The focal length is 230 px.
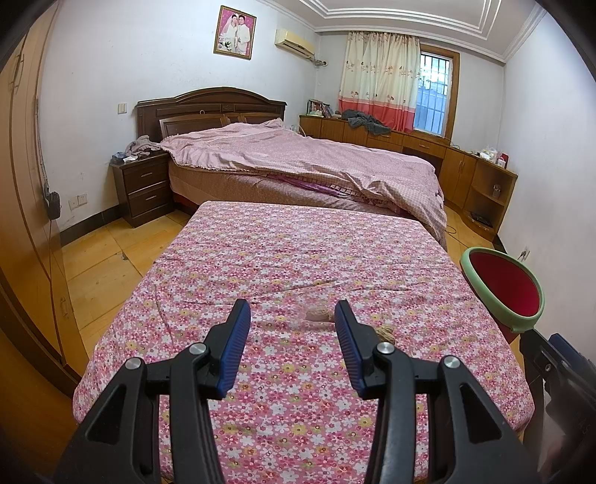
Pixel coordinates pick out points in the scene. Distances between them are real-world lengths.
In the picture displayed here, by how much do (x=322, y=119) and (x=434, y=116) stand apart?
180.7cm

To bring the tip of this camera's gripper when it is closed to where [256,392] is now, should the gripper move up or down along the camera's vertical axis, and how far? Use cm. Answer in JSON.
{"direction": "down", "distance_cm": 10.4}

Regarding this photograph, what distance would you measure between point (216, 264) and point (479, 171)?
2.885 meters

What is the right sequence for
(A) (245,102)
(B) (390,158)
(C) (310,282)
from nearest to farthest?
(C) (310,282) → (B) (390,158) → (A) (245,102)

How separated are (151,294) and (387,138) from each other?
129.14 inches

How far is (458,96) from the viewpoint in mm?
2121

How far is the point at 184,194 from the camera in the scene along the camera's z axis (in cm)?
153.1

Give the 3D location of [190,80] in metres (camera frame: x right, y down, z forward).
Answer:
(-1.008, -1.593, 1.612)

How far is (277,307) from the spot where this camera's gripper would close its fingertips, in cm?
15.8

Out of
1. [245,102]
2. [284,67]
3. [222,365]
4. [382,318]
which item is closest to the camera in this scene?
[222,365]

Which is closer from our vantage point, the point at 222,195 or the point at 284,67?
the point at 222,195

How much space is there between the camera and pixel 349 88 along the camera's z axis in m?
2.935

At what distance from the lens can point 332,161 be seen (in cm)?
137.1

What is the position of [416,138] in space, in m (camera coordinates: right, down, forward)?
(1.643, -1.461, 2.541)

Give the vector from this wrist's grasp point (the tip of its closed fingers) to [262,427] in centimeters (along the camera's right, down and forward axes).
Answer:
(-2.8, 12.4, 2.3)

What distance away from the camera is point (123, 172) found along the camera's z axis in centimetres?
122.6

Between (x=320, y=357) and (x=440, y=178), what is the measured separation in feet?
10.366

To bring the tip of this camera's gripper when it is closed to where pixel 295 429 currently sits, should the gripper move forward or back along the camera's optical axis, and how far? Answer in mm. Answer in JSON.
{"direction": "forward", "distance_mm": 23}

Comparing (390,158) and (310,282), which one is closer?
(310,282)

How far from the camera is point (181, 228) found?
4.970 feet

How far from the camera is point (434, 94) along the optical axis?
244.4 centimetres

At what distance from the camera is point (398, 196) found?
0.827 metres

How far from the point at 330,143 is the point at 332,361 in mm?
2340

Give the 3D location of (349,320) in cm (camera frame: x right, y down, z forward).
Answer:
(2.4, 3.3, 9.7)

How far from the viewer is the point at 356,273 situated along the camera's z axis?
0.351 metres

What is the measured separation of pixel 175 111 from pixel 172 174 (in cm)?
70.6

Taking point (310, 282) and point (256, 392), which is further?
point (310, 282)
